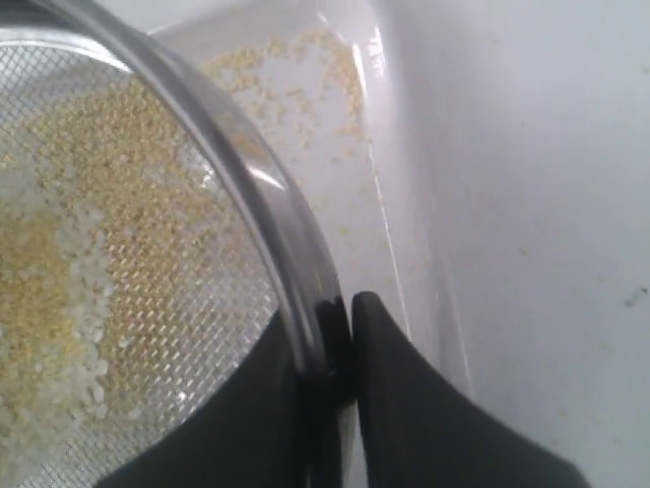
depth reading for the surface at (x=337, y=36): 18.4 cm
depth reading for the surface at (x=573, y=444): 15.7 cm
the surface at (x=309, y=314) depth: 8.8 cm
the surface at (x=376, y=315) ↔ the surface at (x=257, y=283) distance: 4.1 cm
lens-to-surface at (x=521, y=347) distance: 16.3 cm
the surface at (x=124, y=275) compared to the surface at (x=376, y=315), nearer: The surface at (x=376, y=315)
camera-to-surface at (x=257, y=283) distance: 13.7 cm
